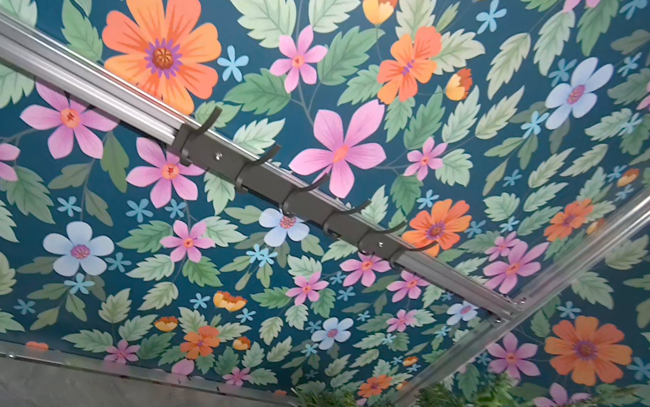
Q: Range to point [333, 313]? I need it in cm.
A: about 71.7 centimeters
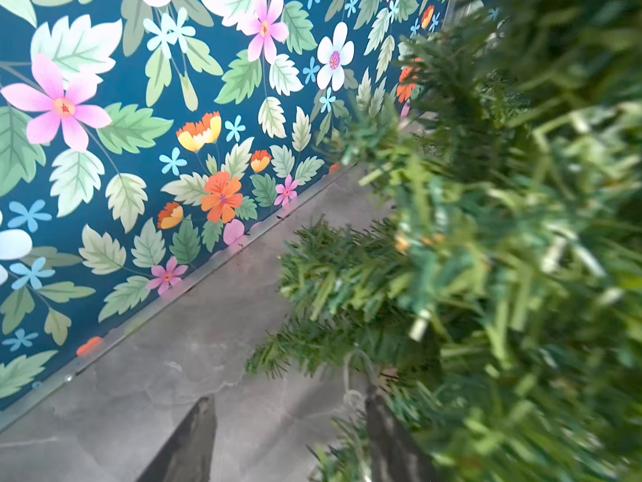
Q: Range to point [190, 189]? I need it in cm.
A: about 38.8 centimeters
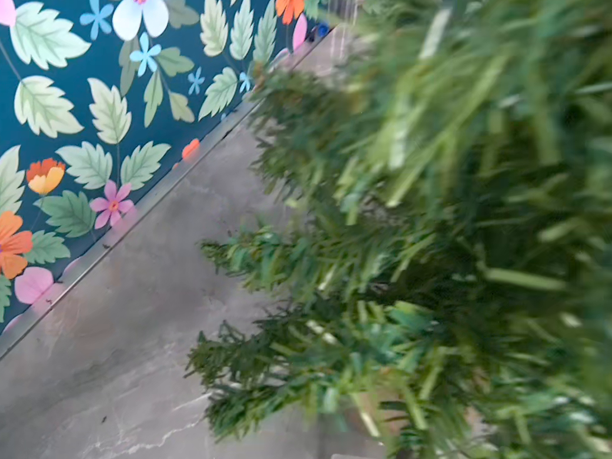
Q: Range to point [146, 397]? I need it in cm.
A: about 33.1 centimeters
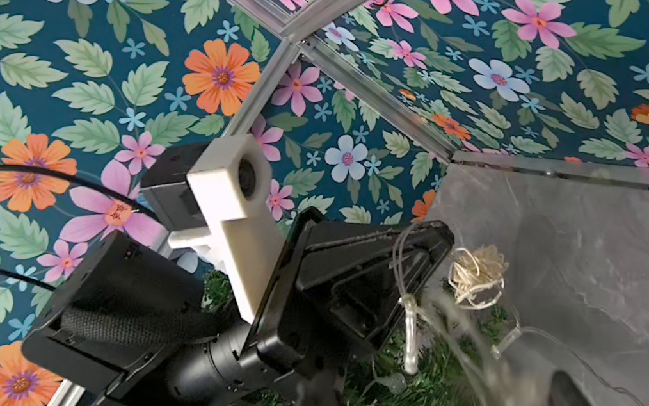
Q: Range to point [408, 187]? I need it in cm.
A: about 92.3 centimeters
